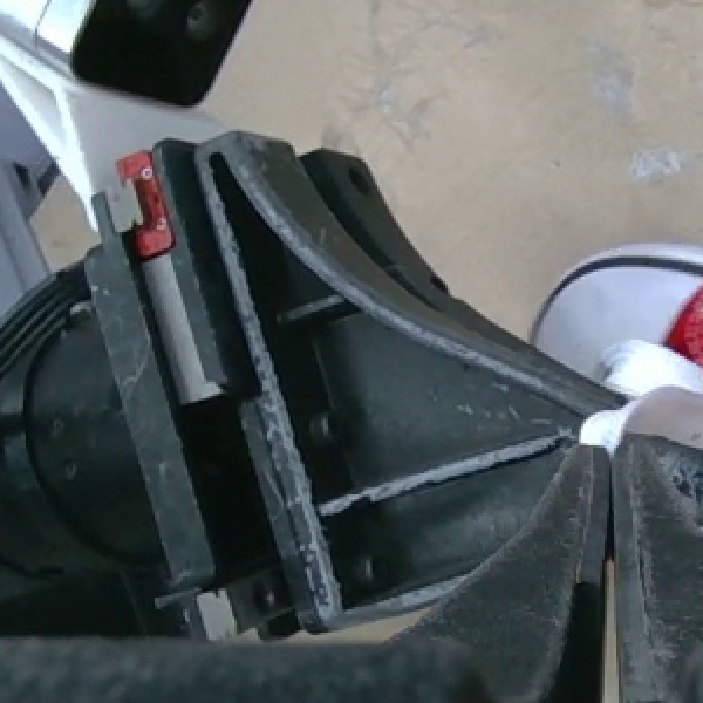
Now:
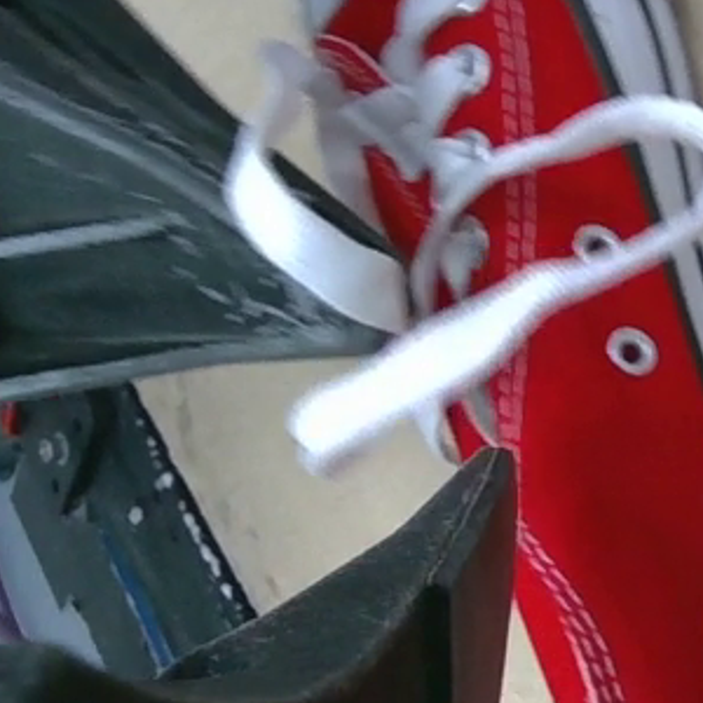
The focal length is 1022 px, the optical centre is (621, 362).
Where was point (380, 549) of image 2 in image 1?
on the gripper
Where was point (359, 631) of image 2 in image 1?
on the gripper
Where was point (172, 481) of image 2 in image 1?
out of view
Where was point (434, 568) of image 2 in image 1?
on the gripper
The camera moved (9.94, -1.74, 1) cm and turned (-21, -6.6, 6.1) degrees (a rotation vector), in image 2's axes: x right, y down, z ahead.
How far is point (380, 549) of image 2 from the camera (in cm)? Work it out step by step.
In image 1: it moves with the camera, so can't triangulate
Depth: about 10.3 cm
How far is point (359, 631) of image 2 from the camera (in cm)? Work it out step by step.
In image 1: it moves with the camera, so can't triangulate
Depth: about 8.1 cm
